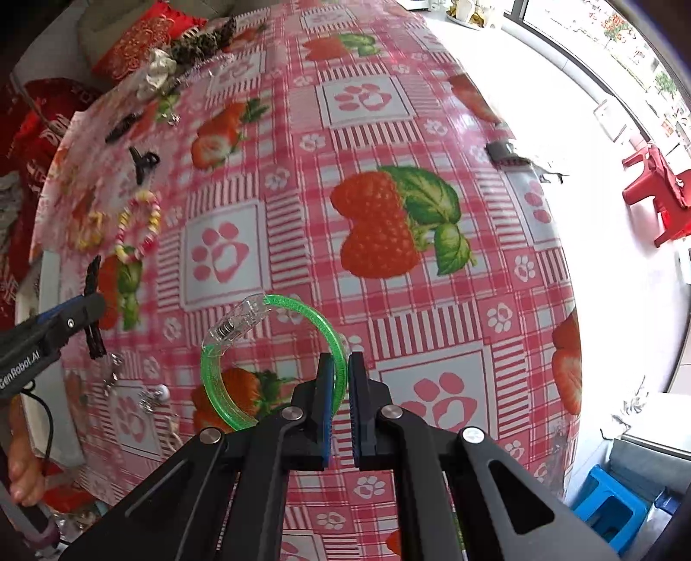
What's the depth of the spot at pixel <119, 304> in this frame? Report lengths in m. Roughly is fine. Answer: 0.18 m
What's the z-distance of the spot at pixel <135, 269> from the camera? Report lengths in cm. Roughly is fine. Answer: 18 cm
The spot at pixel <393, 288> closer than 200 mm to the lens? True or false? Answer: true
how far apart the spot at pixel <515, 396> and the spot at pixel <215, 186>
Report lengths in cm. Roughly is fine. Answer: 26 cm
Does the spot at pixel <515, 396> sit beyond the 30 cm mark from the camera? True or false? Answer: false
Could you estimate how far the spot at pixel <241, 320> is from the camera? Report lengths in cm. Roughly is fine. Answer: 13 cm
